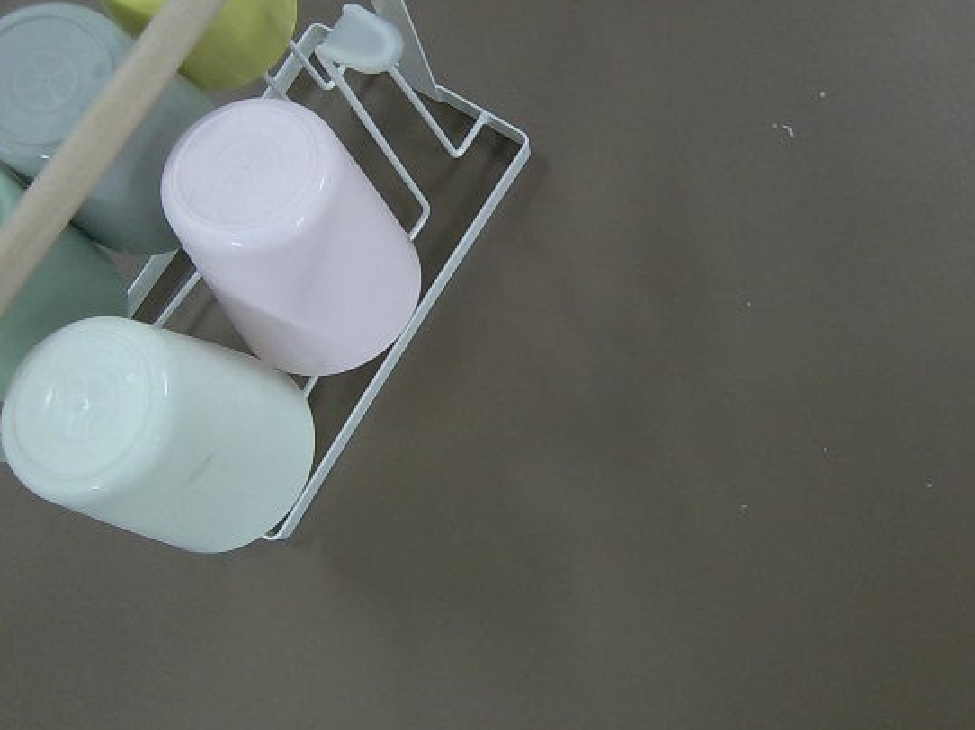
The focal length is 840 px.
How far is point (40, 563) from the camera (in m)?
0.399
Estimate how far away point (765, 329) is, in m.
0.399
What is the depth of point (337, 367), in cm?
31.4
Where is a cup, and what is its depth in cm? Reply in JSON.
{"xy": [157, 432], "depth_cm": 24.3}
